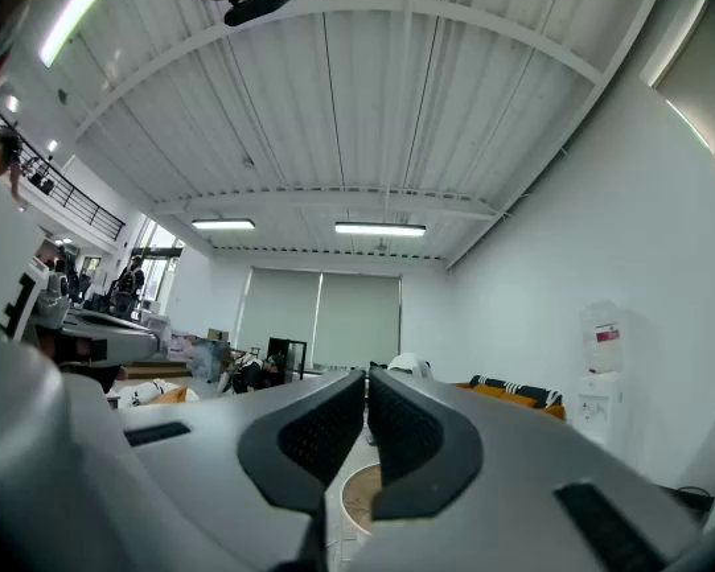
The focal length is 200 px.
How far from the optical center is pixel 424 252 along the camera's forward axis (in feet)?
11.989

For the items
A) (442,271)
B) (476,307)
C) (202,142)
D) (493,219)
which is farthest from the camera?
(442,271)

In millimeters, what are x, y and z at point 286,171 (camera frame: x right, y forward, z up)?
(-835, 2032, 1311)

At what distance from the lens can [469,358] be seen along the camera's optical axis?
9.120 ft

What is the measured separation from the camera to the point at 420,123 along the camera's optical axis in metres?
1.332

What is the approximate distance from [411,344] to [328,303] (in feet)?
6.034

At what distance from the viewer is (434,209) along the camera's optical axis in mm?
2128

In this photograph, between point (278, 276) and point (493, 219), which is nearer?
point (493, 219)

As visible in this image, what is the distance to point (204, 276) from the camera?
4284 mm

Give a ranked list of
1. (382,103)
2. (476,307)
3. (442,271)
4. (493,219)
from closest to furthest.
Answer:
(382,103) → (493,219) → (476,307) → (442,271)

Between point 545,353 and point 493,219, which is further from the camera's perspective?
point 493,219

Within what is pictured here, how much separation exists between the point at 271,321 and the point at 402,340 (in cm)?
271.1

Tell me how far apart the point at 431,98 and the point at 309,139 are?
1.146 m

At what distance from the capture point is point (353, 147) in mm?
1675

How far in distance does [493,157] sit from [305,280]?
385.2cm

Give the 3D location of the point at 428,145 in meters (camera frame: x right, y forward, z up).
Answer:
(0.651, 1.535, 1.299)

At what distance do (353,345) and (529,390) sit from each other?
9.706 feet

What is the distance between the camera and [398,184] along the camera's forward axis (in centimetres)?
206.5

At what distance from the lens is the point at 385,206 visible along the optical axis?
7.237 ft

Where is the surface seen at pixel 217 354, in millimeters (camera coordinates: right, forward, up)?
(-2732, 3388, -1354)

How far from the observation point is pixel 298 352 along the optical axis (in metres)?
3.399

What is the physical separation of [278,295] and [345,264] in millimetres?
1615
